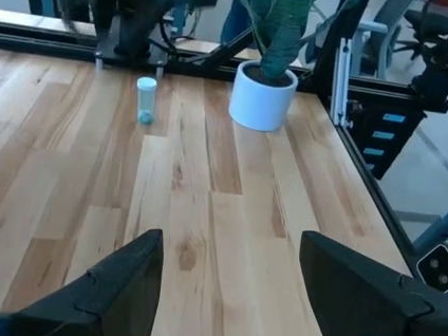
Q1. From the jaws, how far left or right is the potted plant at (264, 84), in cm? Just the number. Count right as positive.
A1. 7.4

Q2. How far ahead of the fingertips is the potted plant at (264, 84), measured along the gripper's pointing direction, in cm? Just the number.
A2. 44.2

